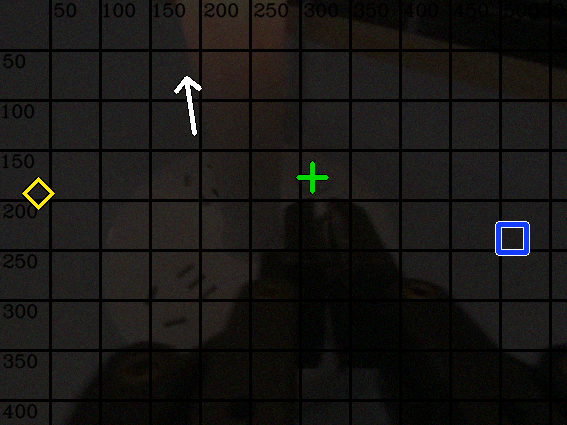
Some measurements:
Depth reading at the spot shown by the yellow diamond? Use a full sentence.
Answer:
In camera coordinates, the spot shown by the yellow diamond has a depth of 200 mm.
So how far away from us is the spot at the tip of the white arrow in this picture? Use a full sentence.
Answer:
Along the camera's viewing axis, the spot at the tip of the white arrow is 273 mm out.
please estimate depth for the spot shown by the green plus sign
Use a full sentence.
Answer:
The spot shown by the green plus sign has a depth from the camera of 169 mm.
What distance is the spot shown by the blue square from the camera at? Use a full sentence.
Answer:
Judging by eye, the spot shown by the blue square is 194 mm from the camera.
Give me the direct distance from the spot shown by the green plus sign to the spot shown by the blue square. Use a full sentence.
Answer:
Going straight from the spot shown by the green plus sign to the spot shown by the blue square covers 110 mm.
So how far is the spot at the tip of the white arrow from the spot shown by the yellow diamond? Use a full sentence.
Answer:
Taking depth into account, the spot at the tip of the white arrow and the spot shown by the yellow diamond are 127 mm apart.
